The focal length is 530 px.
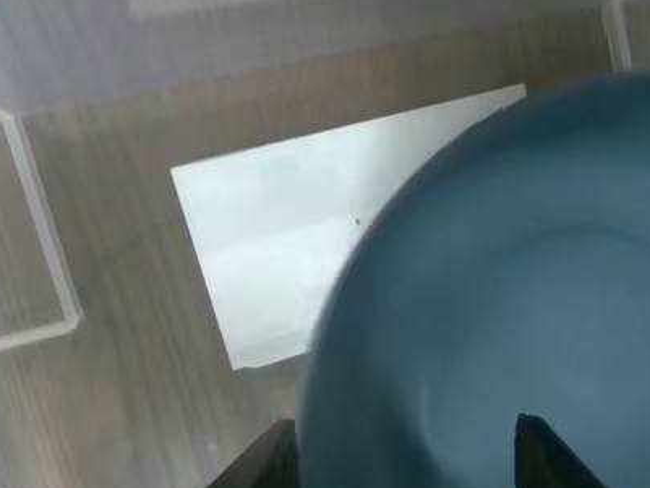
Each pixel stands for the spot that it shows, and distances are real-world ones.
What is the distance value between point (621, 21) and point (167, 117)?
170mm

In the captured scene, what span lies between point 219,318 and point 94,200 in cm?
5.6

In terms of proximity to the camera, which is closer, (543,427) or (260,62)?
(543,427)

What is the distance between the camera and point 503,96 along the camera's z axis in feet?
0.615

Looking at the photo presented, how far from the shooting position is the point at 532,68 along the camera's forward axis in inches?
7.42

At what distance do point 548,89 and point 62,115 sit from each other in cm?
16.9

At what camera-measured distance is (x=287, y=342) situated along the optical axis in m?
0.186

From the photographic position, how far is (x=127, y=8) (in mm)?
183

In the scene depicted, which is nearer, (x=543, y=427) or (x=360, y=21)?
(x=543, y=427)

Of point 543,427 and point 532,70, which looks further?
point 532,70

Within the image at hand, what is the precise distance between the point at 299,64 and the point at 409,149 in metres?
0.048

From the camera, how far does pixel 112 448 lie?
0.612 ft

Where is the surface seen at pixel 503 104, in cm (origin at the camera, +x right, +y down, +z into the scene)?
(6.6, -5.1, 18.7)

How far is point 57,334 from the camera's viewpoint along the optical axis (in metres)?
0.185

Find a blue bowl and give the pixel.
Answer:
[642,323]

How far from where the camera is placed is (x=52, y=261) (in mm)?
184

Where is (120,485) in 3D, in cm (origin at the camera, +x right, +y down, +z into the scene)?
(-6.9, 8.3, 18.7)

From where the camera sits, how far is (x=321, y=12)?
0.608 feet

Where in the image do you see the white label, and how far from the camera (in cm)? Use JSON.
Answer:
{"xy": [287, 242], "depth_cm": 18.5}
